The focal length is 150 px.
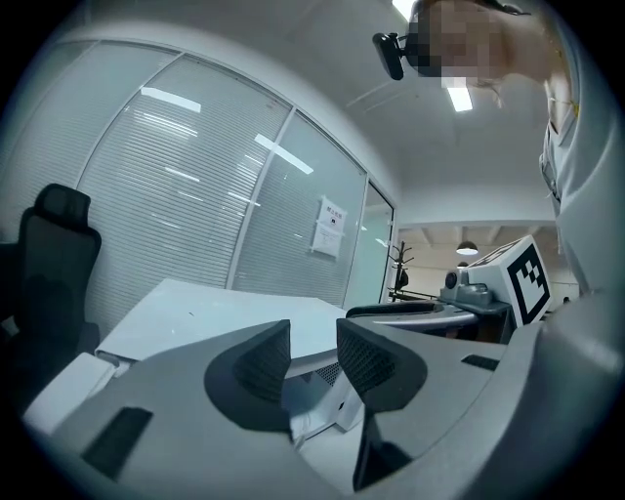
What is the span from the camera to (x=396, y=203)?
2105mm

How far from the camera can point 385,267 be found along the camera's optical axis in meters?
2.00

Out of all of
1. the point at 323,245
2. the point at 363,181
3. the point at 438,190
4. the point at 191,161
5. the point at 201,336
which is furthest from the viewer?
the point at 438,190

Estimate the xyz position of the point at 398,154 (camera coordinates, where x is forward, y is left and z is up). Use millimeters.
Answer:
(2215, -1573, 1731)

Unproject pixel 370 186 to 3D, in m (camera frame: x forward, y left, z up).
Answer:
(1.689, -0.714, 0.783)

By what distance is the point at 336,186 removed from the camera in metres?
1.27

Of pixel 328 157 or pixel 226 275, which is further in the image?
pixel 328 157

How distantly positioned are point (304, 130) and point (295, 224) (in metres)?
0.81

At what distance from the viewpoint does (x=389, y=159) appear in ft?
6.43

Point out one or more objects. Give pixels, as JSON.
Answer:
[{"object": "black office chair", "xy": [55, 254]}]

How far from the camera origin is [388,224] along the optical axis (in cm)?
203.3

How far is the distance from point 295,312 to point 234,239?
66.4 centimetres

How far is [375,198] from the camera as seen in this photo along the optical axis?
5.801 ft

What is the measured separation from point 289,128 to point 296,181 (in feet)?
1.48

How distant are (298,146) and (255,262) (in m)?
0.92

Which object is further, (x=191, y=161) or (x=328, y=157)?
(x=328, y=157)

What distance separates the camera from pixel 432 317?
0.281 ft

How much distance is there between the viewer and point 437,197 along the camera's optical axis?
1786 mm
